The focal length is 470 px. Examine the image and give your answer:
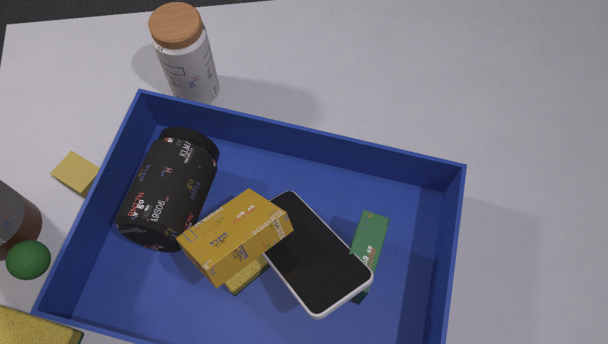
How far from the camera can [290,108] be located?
62.4cm

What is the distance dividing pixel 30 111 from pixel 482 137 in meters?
0.590

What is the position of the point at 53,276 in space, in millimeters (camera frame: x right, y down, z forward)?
(-241, 100, 453)

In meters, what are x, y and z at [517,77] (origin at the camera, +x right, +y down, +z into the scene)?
(0.296, -0.131, 0.654)

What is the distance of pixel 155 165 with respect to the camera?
488 millimetres

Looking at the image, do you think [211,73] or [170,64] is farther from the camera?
[211,73]

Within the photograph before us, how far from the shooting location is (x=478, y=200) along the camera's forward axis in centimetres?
57.6

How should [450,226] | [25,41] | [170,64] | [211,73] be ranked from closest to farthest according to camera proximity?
[450,226]
[170,64]
[211,73]
[25,41]

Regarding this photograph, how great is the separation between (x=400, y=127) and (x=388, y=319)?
0.804 ft

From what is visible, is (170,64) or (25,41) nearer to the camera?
(170,64)

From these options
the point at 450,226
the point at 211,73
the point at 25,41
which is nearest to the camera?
the point at 450,226

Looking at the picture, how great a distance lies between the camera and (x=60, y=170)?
54.8 centimetres

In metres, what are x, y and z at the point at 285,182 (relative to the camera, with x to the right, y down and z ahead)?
(-0.022, 0.013, 0.577)

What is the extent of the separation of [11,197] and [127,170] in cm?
12.0

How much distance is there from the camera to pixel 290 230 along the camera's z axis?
0.460 metres

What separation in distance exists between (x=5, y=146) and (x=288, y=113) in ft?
1.178

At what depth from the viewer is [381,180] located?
22.86 inches

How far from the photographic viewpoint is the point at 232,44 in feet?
2.188

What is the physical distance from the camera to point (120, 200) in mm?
554

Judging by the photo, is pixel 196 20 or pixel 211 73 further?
pixel 211 73

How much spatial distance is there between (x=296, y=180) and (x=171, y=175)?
159 mm

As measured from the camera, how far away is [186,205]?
18.90 inches

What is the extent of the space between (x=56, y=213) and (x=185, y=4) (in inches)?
11.30
